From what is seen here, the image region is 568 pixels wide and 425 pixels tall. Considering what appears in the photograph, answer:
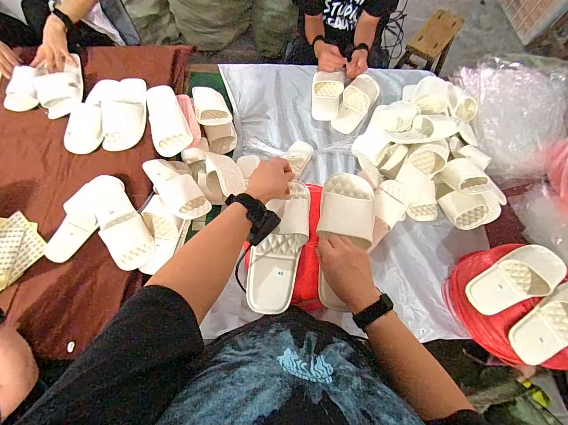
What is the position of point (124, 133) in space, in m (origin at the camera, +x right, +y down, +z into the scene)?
(-0.477, -0.236, 0.793)

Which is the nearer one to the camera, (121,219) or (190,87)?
(121,219)

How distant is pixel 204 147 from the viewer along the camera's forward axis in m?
0.855

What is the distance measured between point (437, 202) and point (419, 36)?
1121mm

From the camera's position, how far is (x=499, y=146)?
2.894 feet

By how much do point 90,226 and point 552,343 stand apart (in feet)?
3.707

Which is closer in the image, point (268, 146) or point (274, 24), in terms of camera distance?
point (268, 146)

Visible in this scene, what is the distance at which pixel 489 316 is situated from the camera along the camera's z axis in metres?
0.631

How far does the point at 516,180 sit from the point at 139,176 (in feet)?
3.949

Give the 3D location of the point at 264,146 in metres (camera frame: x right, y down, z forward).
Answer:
(-0.066, -0.222, 0.894)

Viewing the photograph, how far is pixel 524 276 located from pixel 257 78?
103.4 centimetres

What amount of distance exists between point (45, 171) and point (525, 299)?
4.261 ft

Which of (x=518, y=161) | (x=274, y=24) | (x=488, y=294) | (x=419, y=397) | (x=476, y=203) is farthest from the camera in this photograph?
(x=274, y=24)

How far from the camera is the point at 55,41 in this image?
2.813ft

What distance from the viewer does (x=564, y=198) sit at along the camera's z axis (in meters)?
0.833

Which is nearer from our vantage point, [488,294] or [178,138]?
[488,294]

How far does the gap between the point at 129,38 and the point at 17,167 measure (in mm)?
869

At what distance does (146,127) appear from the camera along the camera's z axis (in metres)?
0.805

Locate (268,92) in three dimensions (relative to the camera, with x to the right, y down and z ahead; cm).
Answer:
(-6.0, -45.0, 99.3)

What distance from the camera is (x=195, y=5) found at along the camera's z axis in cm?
178.3

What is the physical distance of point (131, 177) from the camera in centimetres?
76.9

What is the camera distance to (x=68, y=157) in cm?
77.6

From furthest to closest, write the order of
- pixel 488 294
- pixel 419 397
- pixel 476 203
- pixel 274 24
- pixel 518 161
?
pixel 274 24, pixel 518 161, pixel 476 203, pixel 488 294, pixel 419 397
